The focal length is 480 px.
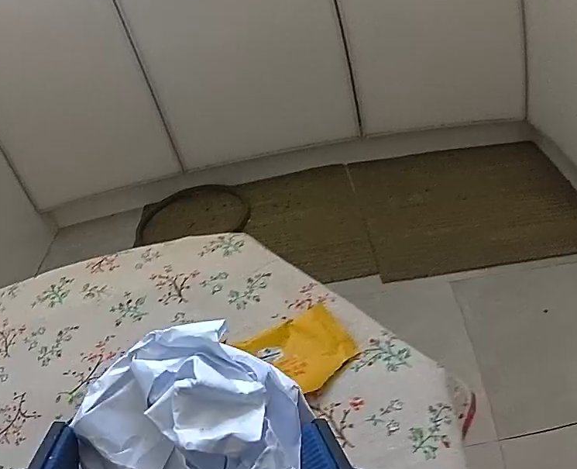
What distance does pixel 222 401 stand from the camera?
107 millimetres

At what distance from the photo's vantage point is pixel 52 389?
385 millimetres

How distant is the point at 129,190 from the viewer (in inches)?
43.36

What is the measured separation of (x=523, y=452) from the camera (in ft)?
1.701

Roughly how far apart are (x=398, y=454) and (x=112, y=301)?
318 millimetres

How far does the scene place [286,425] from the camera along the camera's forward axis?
4.38 inches

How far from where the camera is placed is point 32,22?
2.643 ft

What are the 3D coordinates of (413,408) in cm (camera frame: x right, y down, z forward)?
(9.6, 12.2, 32.6)

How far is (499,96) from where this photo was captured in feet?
3.178

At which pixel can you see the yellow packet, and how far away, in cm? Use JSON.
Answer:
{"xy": [300, 345], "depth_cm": 38.1}

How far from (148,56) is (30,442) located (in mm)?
768

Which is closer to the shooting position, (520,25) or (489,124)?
(520,25)

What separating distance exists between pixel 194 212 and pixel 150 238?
0.381ft

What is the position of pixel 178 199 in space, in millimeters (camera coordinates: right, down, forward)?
(-260, -86, 1123)

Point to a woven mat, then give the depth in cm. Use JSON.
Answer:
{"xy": [432, 213], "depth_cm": 91.8}

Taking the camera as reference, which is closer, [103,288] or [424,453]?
[424,453]

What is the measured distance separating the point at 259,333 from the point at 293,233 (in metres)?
0.543

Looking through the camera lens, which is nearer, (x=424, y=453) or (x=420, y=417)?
(x=424, y=453)

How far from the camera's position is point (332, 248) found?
0.889 meters
